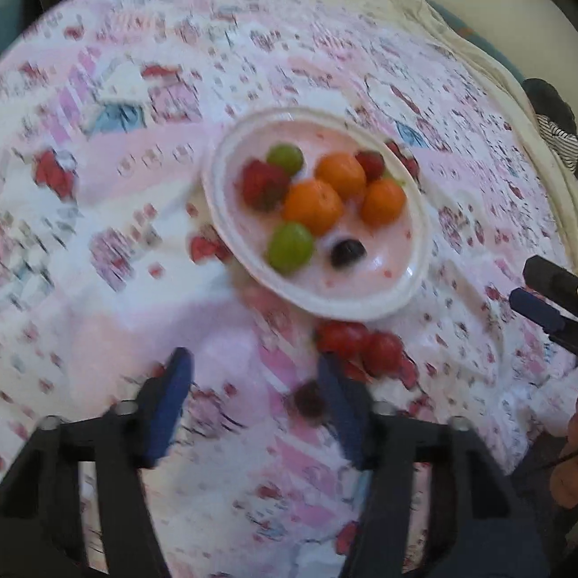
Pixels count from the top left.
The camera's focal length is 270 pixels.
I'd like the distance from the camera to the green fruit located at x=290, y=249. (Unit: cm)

The green fruit located at x=290, y=249 sits about 16.9 cm away.

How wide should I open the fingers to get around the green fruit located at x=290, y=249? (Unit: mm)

It measures about 33 mm.

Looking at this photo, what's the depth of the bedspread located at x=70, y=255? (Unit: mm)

Its depth is about 153 mm.

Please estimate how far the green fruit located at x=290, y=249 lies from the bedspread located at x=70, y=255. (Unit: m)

The distance is about 0.147 m.

